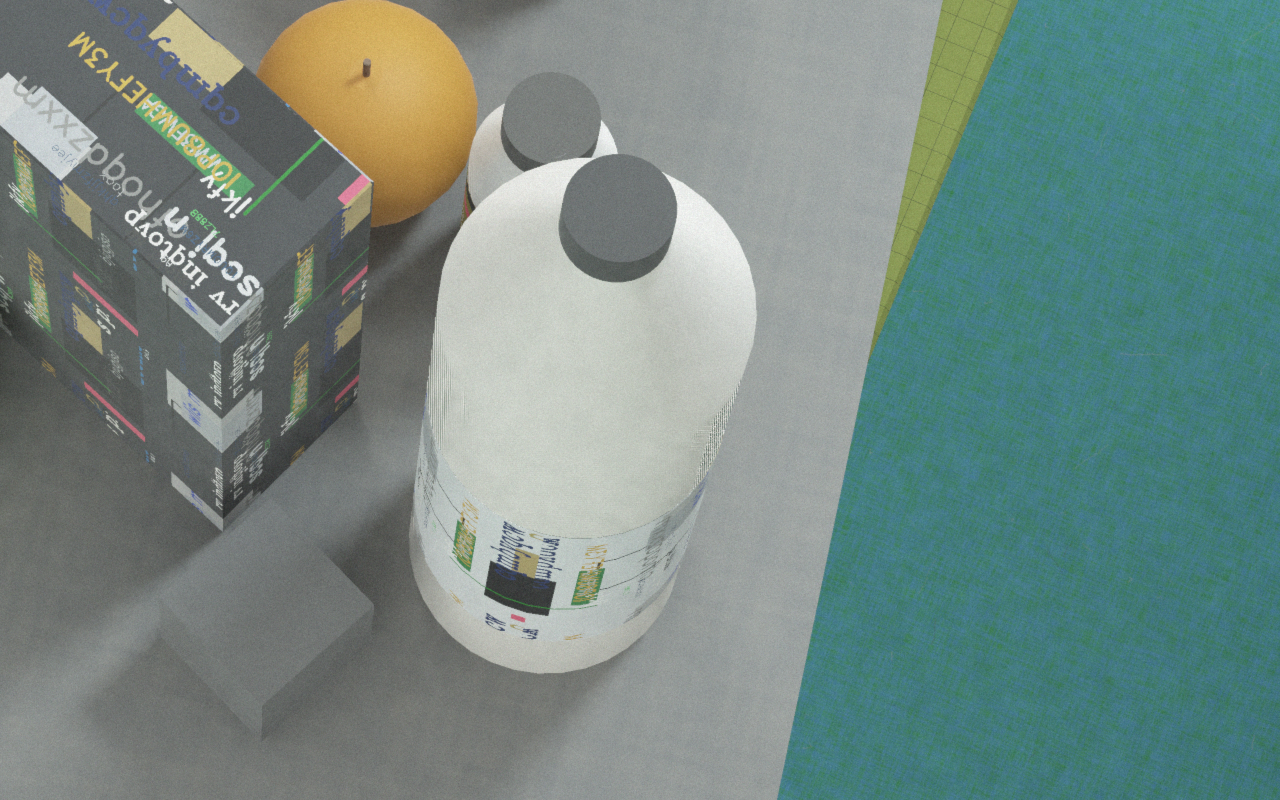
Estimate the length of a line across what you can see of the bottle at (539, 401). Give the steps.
Actual size ≈ 8.9 cm
Opposite edges: (430, 366), (715, 458)
Apparent size = √((715 - 430)² + (458 - 366)²) = 299 px
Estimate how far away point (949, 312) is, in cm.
237.4
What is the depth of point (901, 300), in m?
2.374
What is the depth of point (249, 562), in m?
1.434
